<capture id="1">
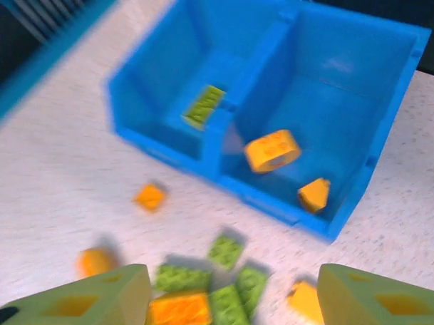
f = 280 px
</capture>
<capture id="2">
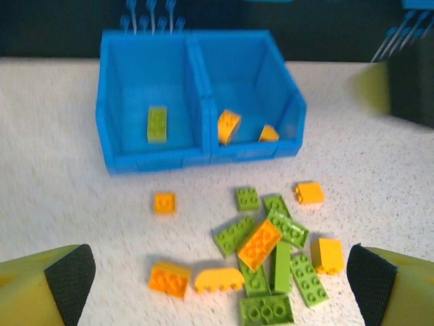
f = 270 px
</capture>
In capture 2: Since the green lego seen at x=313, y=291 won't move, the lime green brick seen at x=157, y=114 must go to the right in the image to meet it.
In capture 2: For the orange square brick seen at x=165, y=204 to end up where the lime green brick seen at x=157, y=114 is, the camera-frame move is 1.1 in to the left, 5.8 in up and 2.8 in forward.
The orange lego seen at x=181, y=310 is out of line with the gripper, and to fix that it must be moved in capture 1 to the right.
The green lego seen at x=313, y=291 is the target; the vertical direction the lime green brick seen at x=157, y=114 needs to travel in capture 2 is down.
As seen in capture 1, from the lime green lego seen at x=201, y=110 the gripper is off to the right.
